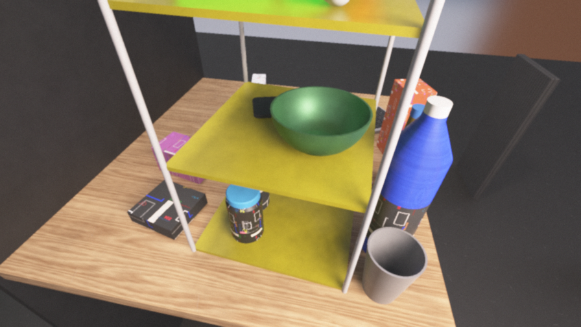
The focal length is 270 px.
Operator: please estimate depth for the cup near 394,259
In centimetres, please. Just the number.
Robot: 46.7
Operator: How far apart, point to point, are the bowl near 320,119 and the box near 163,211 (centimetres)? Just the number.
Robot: 36.6
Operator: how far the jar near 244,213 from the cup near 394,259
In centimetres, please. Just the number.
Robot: 26.8
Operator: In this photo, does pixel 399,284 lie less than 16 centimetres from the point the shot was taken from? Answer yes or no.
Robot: no
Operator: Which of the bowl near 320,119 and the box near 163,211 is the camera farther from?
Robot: box
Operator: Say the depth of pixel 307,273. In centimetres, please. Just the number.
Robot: 48.6
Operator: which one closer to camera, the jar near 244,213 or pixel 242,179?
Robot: pixel 242,179
